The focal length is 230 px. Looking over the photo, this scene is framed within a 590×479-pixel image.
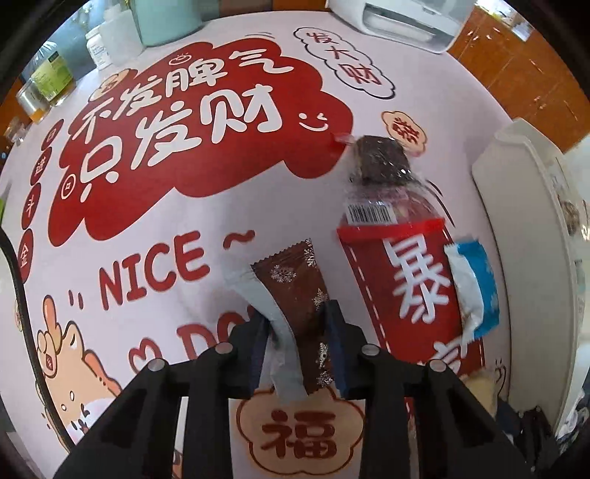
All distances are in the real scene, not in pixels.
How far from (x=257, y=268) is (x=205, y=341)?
0.188 feet

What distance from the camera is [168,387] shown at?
61 millimetres

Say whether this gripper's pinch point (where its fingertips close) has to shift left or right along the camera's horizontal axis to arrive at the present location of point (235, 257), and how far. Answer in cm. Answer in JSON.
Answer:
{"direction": "left", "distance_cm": 3.5}

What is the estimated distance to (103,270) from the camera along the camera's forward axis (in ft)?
0.401

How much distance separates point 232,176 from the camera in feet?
0.486

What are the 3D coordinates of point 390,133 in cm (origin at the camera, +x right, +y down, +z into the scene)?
(8.9, -10.6, 17.4)

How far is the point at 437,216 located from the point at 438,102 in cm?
18.9

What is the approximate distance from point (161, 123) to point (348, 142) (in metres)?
0.168

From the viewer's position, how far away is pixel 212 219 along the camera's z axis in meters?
0.139

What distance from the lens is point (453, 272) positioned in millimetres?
133

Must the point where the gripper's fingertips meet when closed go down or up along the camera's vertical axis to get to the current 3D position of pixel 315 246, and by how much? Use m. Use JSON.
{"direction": "up", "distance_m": 0.037}

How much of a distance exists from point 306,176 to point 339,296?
8.4cm

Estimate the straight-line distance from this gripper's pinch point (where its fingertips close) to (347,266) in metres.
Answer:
0.042

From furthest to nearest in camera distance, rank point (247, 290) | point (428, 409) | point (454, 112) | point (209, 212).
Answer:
point (454, 112)
point (209, 212)
point (247, 290)
point (428, 409)

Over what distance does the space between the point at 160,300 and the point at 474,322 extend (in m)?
0.216

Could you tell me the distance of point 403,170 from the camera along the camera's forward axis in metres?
0.143

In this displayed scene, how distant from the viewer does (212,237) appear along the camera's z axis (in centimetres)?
13.6

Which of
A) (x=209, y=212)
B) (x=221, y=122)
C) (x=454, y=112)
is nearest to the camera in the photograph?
(x=209, y=212)

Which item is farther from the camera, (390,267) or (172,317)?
(390,267)

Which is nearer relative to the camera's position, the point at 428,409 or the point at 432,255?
the point at 428,409

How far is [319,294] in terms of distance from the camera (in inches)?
4.66

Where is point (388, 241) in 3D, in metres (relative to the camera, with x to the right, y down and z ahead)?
(0.065, -0.006, 0.146)

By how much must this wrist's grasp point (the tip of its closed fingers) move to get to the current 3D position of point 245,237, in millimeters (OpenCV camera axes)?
(-29, -42, 7)

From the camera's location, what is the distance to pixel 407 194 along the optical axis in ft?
0.508

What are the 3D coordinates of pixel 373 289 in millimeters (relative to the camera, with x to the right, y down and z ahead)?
(51, 25, 136)

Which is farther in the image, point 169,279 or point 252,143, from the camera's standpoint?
point 252,143

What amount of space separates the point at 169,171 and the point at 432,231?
206mm
